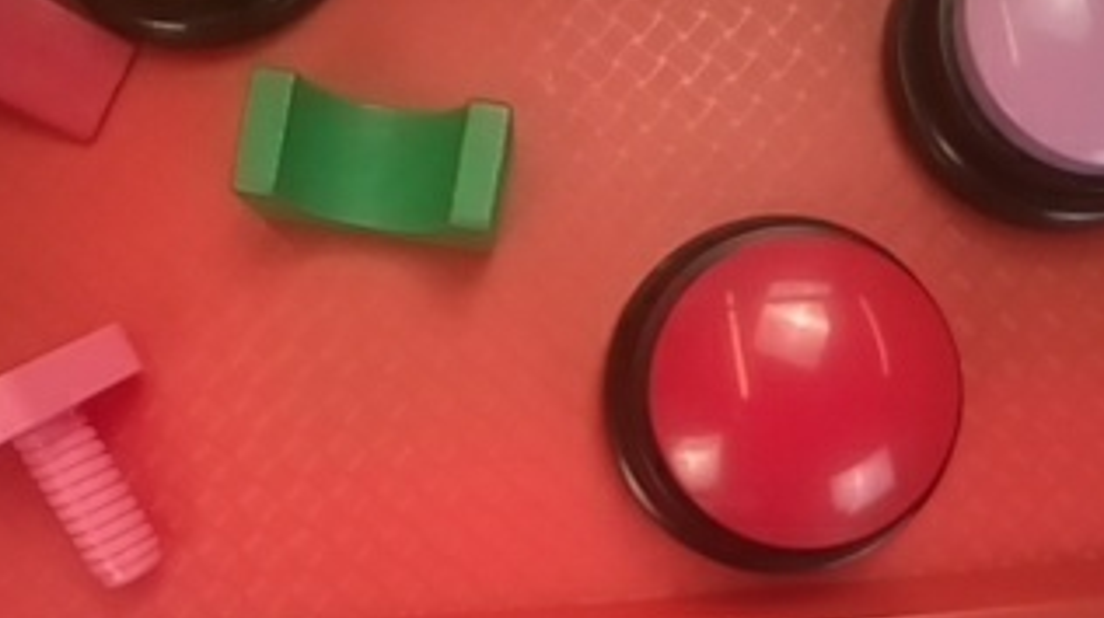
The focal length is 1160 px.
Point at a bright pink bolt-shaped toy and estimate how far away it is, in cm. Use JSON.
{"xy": [57, 448], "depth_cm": 26.4}
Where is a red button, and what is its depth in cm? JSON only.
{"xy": [794, 382], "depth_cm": 25.8}
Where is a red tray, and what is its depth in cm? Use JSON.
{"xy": [564, 591], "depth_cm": 28.4}
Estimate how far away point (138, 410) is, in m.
0.28
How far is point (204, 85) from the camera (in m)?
0.28
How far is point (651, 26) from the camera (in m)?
0.29
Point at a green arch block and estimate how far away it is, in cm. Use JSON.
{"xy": [375, 155], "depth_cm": 26.4}
